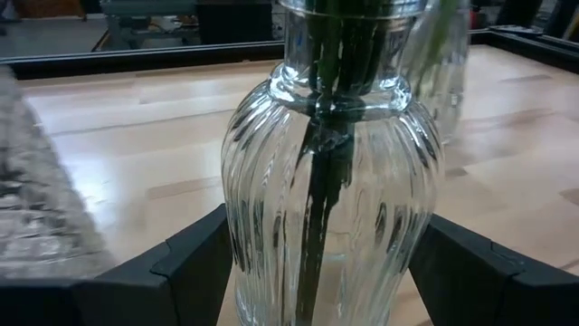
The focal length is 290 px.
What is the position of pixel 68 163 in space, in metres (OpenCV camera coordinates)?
(-0.149, -0.002, 0.193)

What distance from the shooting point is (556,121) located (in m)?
0.255

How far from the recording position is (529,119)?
0.846ft

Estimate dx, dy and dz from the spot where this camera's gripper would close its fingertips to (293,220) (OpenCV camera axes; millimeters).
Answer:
(-10, -5, -35)

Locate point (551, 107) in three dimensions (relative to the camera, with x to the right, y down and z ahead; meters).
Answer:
(0.247, -0.056, 0.276)

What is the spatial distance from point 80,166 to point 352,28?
203mm

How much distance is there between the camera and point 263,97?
7.7 cm

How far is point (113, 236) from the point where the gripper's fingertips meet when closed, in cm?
11.1

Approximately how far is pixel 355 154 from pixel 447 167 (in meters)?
0.162

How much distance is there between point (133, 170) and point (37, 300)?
171 mm

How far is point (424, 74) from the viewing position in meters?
0.210

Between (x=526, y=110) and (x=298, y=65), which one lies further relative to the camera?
(x=526, y=110)

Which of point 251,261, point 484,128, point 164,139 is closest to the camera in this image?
point 251,261

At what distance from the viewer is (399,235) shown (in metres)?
0.078

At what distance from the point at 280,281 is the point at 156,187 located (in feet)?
0.408

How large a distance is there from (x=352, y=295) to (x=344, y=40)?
0.228 ft

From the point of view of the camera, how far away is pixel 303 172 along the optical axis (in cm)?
7.0

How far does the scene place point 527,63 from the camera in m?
0.368

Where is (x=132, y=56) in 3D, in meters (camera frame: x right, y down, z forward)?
(-0.185, -0.127, 0.338)

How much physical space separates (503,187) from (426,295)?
0.139 metres

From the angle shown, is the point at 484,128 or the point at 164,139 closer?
the point at 164,139

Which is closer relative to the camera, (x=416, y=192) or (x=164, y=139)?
(x=416, y=192)

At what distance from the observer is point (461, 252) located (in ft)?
0.237

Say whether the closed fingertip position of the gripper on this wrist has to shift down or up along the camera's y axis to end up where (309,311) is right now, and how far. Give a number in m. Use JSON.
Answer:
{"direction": "down", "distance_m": 0.025}

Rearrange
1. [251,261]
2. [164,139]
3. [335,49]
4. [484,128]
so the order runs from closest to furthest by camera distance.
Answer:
[335,49]
[251,261]
[164,139]
[484,128]

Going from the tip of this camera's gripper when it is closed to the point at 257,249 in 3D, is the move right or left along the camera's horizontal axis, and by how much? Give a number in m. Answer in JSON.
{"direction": "left", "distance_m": 0.020}

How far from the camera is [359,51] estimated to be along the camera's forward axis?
0.208ft
